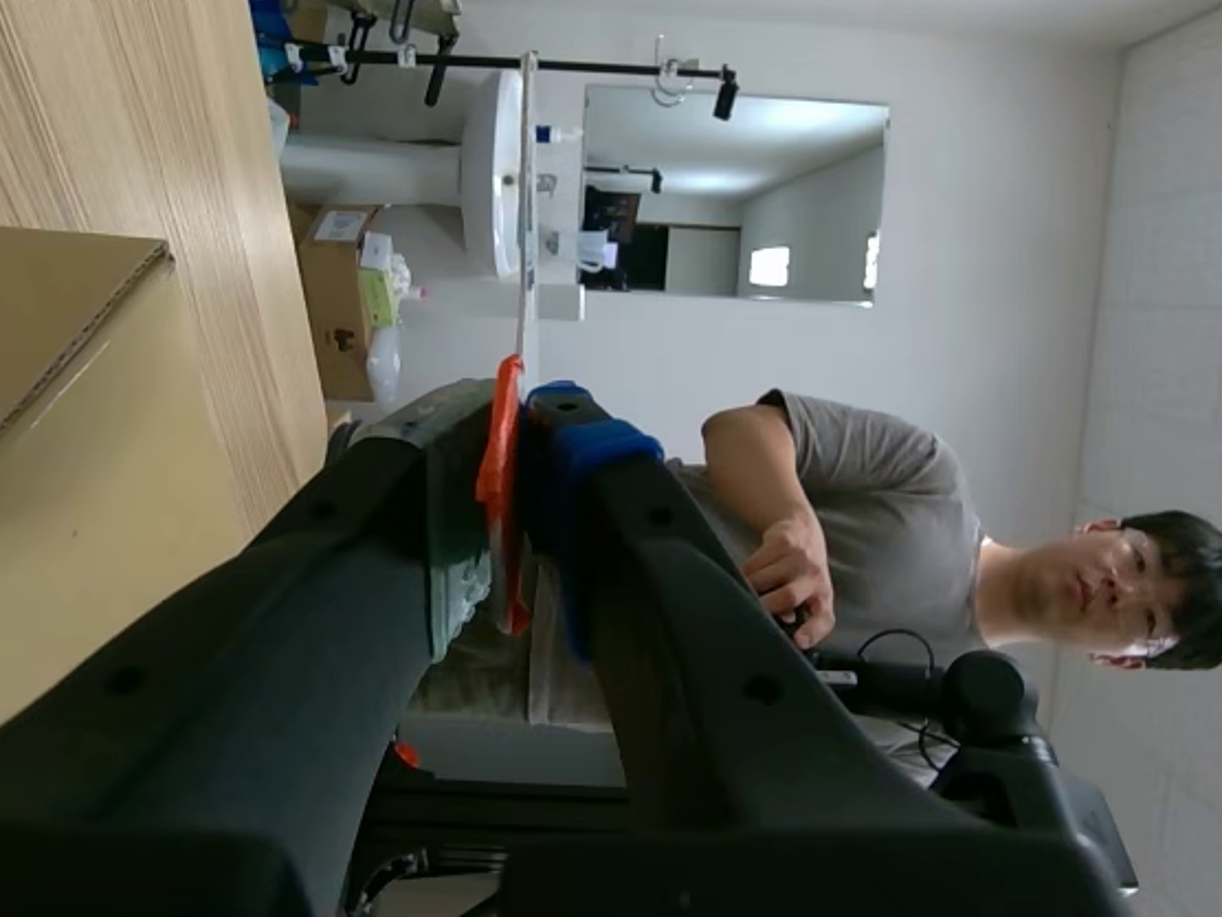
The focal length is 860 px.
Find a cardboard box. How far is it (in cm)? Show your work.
Location: (328, 256)
Edges: (336, 207), (336, 399)
Size in the image = 399 − 207 = 192 px
Real size ≈ 47.2 cm
Depth = focal length × real size ÷ size in the image = 860 × 47.2 ÷ 192 = 211.4 cm
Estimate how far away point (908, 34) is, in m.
2.166
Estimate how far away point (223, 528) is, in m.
0.195
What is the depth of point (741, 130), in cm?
231.3
